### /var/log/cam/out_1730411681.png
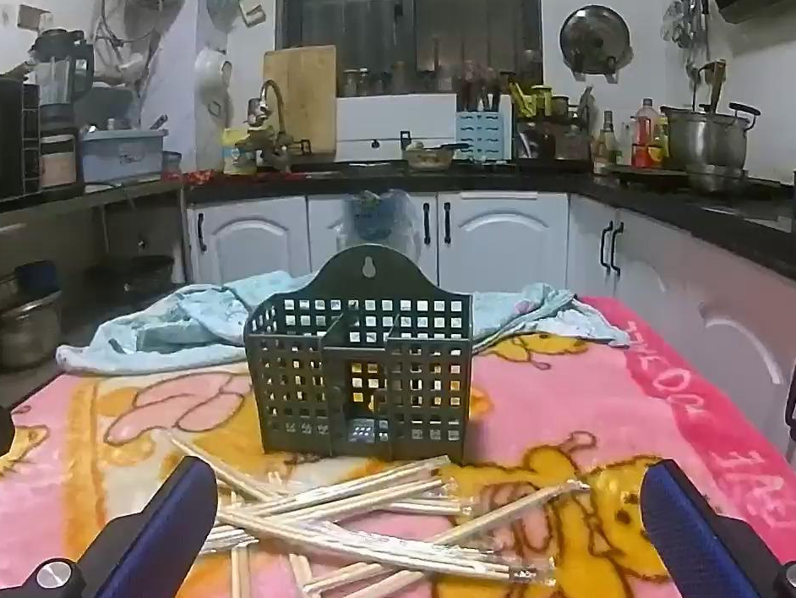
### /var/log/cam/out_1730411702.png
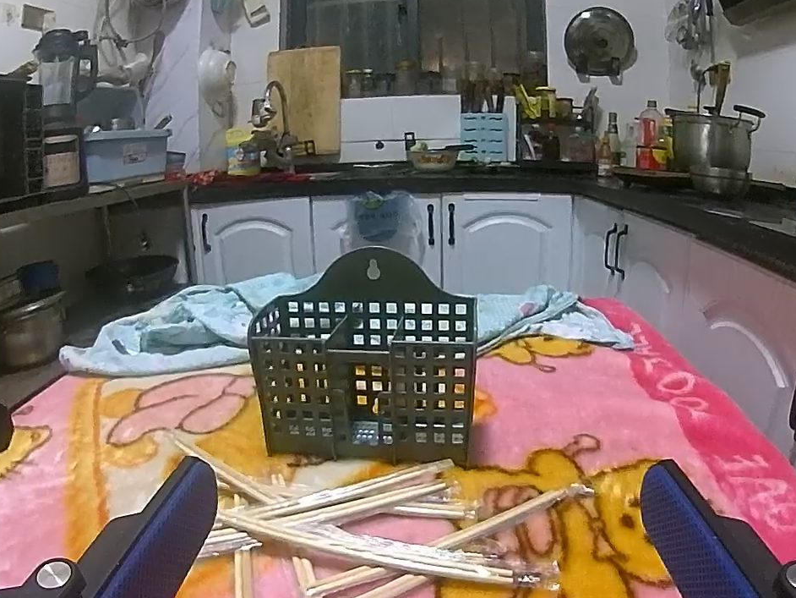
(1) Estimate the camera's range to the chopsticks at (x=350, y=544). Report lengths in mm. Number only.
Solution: 302
